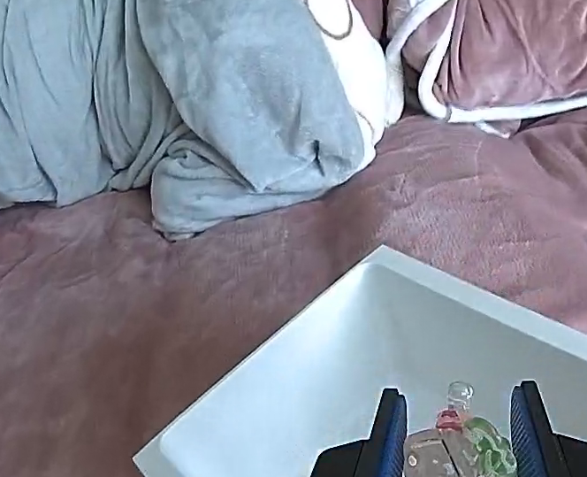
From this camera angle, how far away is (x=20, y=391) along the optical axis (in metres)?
0.46

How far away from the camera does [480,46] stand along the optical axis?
2.014 feet

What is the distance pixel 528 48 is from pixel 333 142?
0.31m

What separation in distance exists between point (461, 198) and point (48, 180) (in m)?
0.55

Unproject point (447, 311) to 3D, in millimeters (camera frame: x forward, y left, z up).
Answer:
(275, -80, -39)

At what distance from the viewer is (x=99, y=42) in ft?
2.04

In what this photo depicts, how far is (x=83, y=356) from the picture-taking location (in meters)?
0.47

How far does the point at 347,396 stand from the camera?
0.33 m

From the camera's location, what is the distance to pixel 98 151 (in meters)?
0.69

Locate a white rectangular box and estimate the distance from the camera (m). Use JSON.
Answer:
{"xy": [277, 354], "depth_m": 0.280}

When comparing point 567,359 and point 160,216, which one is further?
point 160,216

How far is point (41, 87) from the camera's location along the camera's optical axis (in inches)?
24.93

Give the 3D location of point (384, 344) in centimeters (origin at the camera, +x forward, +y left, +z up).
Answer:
(33.6, -5.6, -6.7)

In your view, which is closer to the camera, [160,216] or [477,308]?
[477,308]

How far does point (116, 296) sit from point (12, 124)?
12.06 inches

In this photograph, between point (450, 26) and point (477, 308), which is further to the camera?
point (450, 26)

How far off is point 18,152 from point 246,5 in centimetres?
38.1

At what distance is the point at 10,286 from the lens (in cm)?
60.2
